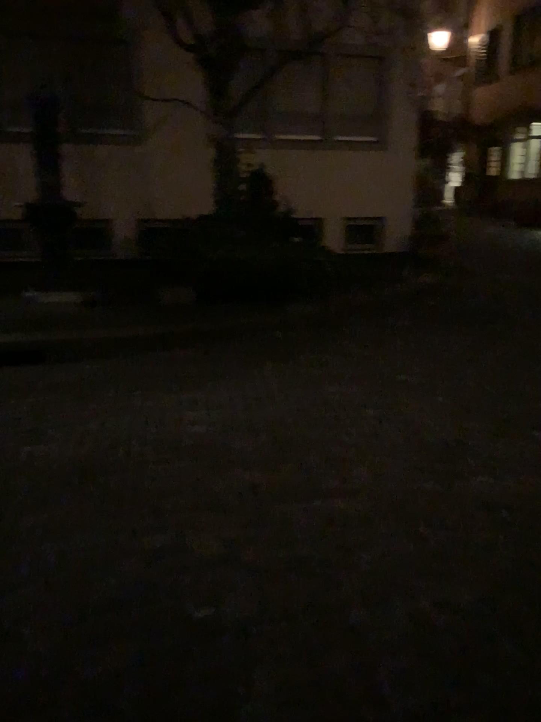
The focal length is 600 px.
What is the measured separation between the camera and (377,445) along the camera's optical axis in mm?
3176

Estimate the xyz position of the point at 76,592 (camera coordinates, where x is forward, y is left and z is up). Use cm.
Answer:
(201, 65, -80)

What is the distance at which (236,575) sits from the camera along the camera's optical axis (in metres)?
2.11

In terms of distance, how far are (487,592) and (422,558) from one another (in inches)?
10.2

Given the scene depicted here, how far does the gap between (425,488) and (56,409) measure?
223 centimetres

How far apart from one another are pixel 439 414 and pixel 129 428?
5.97 feet

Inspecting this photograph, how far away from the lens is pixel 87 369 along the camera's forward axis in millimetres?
4465

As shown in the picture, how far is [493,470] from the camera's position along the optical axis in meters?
2.91

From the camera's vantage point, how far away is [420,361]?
183 inches

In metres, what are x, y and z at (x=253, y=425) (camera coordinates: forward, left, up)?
(3.43, 0.09, -0.42)

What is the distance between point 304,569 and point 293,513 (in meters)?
0.38

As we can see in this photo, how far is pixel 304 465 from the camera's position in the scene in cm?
295

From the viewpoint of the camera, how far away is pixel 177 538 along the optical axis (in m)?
2.33

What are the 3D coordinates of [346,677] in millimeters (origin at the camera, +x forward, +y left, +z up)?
(1688, -218, -912)

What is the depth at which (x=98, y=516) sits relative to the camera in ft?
8.12

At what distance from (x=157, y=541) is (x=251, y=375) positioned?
212cm

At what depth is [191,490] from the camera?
2.69 metres
